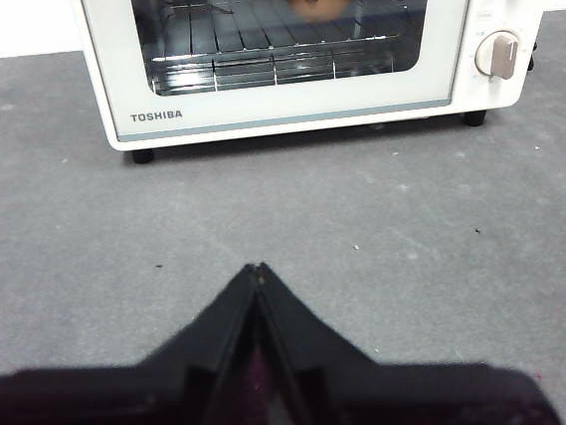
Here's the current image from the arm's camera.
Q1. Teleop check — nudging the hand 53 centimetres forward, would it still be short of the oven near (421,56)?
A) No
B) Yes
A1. A

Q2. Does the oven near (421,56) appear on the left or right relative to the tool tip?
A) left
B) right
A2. B

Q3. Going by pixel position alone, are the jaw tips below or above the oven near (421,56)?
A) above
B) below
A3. B

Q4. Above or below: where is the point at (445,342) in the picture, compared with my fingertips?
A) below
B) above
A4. A

